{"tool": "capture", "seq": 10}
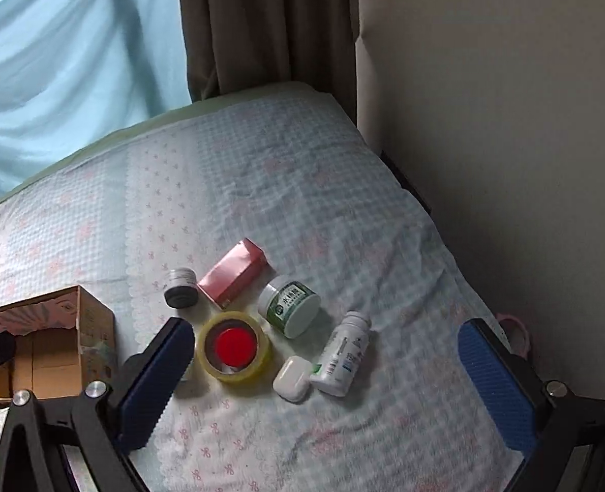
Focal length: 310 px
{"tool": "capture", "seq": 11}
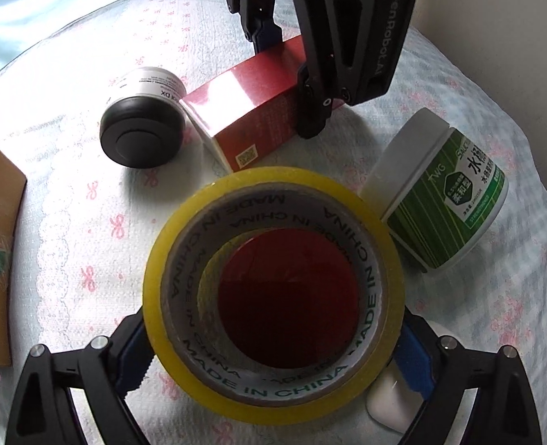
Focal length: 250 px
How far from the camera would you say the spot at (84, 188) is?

139 millimeters

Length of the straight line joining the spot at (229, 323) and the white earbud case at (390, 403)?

84 millimeters

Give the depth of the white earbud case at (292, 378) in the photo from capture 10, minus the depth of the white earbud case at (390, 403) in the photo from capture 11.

290 millimeters

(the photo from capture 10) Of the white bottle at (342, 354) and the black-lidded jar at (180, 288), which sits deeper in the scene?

the black-lidded jar

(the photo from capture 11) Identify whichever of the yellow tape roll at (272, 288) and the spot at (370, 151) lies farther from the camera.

the spot at (370, 151)

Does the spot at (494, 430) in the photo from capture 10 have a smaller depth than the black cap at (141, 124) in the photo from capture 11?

no

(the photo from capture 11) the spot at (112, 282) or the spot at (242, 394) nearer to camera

the spot at (242, 394)

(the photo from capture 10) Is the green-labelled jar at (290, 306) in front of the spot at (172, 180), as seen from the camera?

yes

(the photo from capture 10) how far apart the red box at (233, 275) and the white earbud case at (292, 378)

165 millimeters

